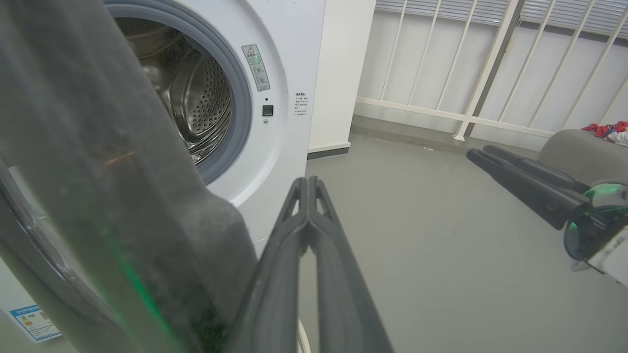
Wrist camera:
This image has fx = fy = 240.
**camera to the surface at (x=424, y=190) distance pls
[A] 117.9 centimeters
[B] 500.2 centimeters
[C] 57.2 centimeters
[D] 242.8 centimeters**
A

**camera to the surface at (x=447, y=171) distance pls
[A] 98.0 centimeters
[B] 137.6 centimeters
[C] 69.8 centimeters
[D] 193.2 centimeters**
B

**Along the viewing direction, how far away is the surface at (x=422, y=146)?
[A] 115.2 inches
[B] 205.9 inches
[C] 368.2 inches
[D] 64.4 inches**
D

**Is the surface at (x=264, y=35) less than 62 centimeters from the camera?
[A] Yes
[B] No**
A

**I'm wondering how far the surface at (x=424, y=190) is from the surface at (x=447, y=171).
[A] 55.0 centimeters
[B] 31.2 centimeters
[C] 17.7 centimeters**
B

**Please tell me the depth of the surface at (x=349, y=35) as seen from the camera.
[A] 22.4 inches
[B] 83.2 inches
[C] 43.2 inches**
C

